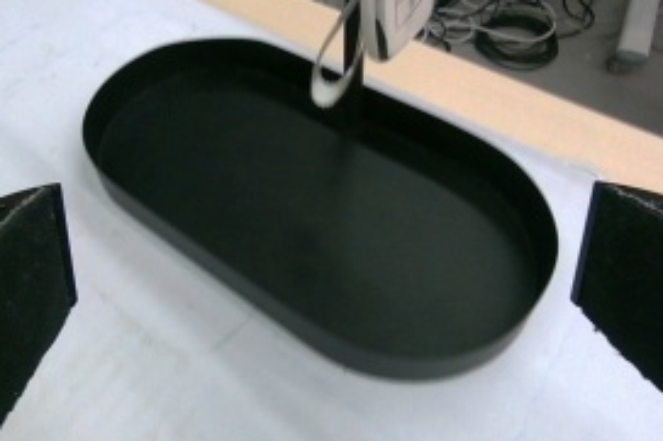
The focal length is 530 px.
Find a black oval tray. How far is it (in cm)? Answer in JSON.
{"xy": [374, 227], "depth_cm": 30.4}
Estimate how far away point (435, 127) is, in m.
0.322
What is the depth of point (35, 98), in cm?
40.5
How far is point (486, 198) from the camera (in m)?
0.310
